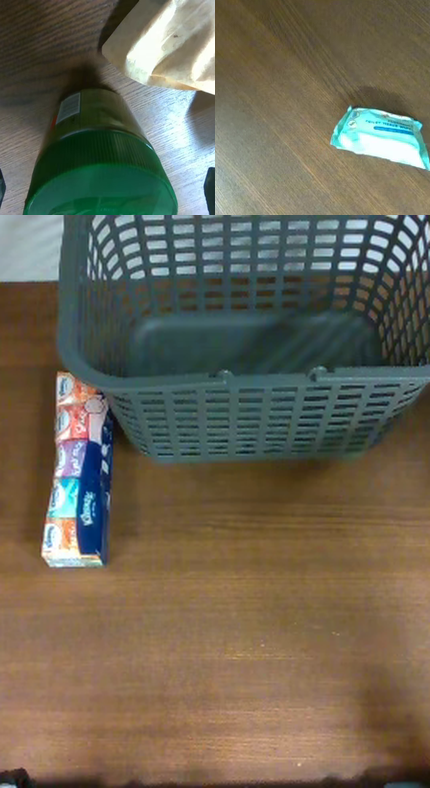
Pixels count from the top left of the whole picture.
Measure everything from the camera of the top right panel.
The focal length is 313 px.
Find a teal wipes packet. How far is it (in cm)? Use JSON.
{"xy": [382, 135], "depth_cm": 38.8}
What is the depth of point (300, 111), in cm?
45.8
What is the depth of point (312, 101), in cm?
46.1
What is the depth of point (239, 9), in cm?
51.9
